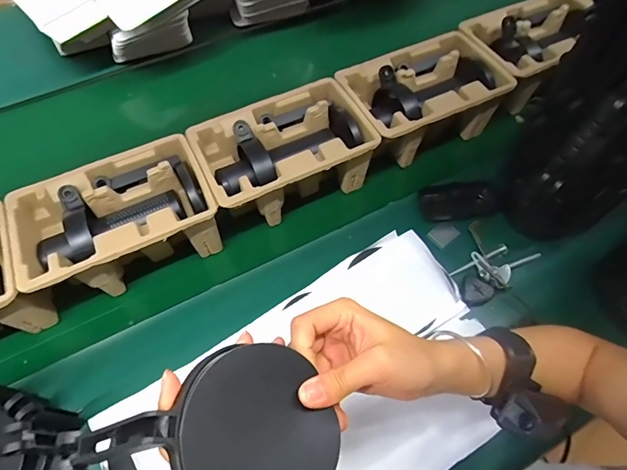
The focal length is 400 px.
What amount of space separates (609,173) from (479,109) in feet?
0.71

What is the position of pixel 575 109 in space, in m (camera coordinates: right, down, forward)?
(0.249, -0.120, 0.380)

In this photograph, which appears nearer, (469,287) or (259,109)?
(469,287)

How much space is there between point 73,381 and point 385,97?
1.826ft

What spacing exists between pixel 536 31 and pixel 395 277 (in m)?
0.49

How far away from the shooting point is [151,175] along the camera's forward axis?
1.644 feet

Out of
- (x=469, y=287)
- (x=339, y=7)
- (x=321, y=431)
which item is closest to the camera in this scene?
(x=321, y=431)

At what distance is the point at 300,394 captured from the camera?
0.24 meters

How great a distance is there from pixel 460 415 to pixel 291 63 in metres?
1.02

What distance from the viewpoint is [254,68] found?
3.881 feet

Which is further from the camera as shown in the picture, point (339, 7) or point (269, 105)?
point (339, 7)

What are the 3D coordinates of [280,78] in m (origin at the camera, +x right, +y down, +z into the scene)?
(-0.099, -0.468, 1.183)

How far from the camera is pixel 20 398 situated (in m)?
0.36

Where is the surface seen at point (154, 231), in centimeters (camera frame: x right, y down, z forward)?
(-18.2, -0.4, 44.9)

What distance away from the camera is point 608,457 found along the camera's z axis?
0.48m

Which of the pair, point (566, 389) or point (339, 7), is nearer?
point (566, 389)

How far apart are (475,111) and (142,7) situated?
590mm

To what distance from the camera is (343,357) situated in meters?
0.29

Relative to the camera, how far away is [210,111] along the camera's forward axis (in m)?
1.33

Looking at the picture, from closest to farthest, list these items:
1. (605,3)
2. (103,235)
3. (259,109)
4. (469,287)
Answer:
(605,3) → (103,235) → (469,287) → (259,109)

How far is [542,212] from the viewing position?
525 millimetres

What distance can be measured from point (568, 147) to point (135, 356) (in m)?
0.56

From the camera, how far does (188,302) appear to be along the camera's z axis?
1.743 ft
